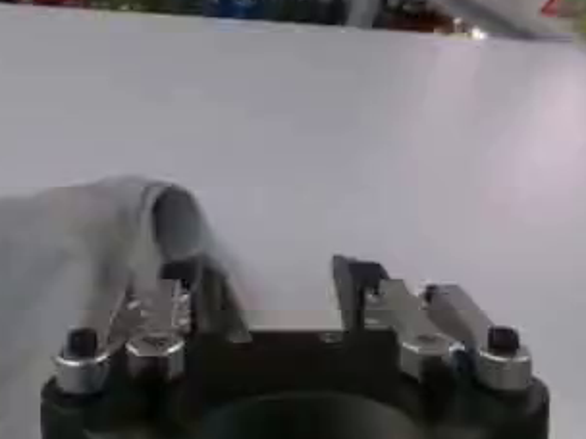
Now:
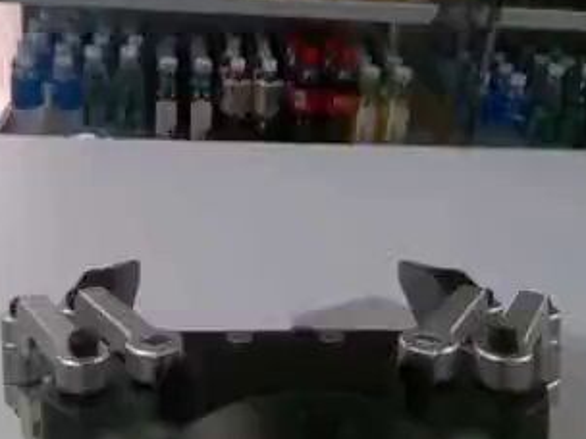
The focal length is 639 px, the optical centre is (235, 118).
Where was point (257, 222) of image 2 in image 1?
out of view
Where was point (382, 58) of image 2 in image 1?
out of view
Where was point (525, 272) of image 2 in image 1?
[198, 118]
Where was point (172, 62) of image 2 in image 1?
out of view
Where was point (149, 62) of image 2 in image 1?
out of view
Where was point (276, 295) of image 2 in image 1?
out of view
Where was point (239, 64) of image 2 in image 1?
out of view
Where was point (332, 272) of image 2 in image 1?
out of view
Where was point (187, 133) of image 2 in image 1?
out of view
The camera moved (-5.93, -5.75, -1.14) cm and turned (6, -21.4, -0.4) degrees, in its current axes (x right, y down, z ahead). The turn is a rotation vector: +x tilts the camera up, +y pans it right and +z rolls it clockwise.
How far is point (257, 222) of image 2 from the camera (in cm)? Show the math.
Same point in image 1: out of view, so can't triangulate
Depth by eye ≈ 45.6 cm
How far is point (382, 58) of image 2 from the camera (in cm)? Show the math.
Same point in image 1: out of view, so can't triangulate
Depth by eye ≈ 144.2 cm
